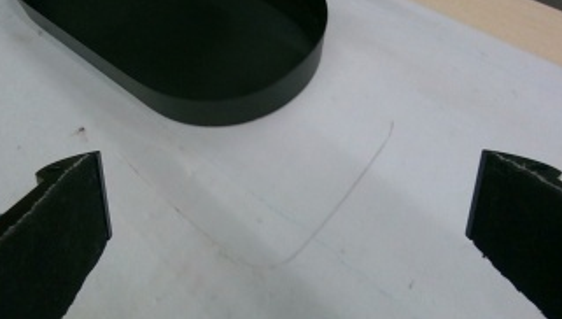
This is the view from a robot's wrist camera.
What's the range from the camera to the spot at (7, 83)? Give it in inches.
approximately 10.6 in
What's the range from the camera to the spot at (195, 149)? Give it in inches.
approximately 9.6 in
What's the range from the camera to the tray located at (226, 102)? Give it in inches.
approximately 9.0 in
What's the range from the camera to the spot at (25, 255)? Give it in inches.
approximately 2.3 in
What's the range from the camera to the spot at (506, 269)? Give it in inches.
approximately 3.5 in
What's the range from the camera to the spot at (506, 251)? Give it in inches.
approximately 3.5 in
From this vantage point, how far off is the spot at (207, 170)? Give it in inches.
approximately 9.3 in
